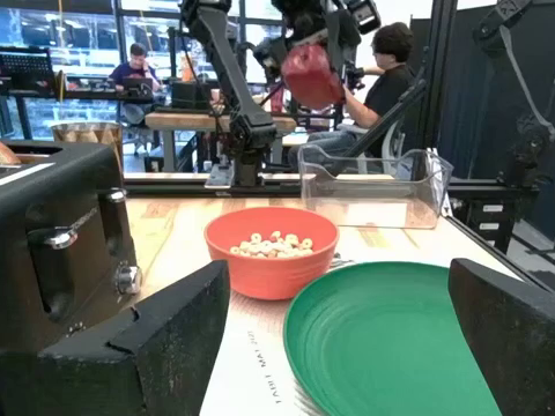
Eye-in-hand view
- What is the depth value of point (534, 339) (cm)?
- 6.8 cm.
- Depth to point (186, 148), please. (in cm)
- 246.4 cm.
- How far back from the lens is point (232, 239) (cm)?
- 45.7 cm.
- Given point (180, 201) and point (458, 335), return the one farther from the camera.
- Point (180, 201).
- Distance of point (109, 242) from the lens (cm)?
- 36.1 cm.
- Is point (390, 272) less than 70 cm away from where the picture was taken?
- Yes.
